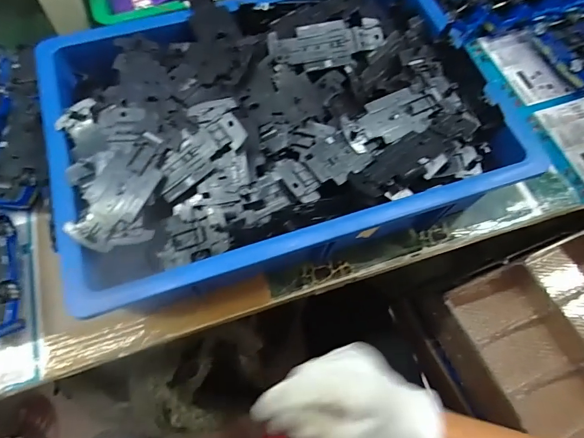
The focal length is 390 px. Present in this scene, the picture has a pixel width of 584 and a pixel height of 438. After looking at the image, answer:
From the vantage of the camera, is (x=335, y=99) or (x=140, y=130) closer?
(x=140, y=130)

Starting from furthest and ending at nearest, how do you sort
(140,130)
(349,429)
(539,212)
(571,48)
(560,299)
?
(560,299), (571,48), (539,212), (140,130), (349,429)

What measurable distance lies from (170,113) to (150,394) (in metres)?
0.416

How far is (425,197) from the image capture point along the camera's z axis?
37.0 cm

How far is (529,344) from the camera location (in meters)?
0.654

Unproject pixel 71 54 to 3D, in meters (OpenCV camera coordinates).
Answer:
(-0.241, -0.179, 0.416)

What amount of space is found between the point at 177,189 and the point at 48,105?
0.162 m

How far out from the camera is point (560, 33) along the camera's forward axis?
56.8 centimetres

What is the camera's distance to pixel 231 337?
65.3cm

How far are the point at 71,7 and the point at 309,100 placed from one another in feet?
1.074

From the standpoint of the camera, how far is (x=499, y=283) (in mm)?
660

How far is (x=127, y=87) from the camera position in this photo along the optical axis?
38.0 cm

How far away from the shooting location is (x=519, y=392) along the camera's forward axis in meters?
0.604

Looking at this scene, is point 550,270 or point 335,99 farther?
point 550,270

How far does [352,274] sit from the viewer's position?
0.443 meters

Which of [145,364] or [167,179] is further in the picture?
[145,364]

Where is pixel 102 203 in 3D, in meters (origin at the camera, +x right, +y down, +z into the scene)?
(-0.164, -0.013, 0.332)

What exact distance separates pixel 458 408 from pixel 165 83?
2.130 ft

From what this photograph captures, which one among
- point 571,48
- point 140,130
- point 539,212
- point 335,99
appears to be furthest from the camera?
point 571,48

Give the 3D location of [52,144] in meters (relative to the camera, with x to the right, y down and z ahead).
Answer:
(-0.224, -0.070, 0.357)

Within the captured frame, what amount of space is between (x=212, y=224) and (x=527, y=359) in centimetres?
57.4

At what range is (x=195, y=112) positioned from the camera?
0.366m

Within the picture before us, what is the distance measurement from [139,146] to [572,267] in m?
0.718
